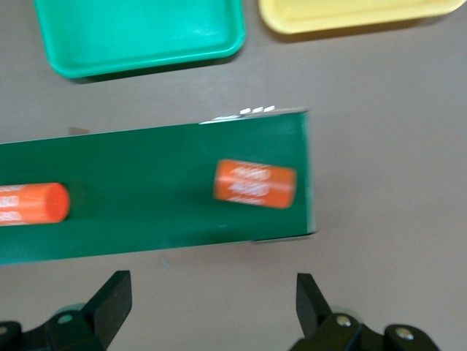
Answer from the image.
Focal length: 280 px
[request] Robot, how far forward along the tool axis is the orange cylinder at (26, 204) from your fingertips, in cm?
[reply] roughly 14.7 cm
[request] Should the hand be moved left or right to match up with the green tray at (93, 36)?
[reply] left
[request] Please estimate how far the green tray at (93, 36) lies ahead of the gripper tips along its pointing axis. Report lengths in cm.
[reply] roughly 23.9 cm
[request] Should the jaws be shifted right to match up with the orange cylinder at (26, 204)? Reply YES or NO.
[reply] NO
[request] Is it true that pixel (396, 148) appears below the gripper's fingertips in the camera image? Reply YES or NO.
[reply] NO
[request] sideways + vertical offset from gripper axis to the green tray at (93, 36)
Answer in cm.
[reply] 17.7 cm to the left, 22.0 cm up
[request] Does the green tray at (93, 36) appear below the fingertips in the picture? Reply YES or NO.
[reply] NO
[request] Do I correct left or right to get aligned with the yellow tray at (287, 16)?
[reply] right
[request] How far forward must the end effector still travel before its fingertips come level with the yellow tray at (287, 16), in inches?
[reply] roughly 9.3 in
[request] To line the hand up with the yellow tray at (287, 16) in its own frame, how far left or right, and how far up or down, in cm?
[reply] 8.3 cm to the right, 24.6 cm up
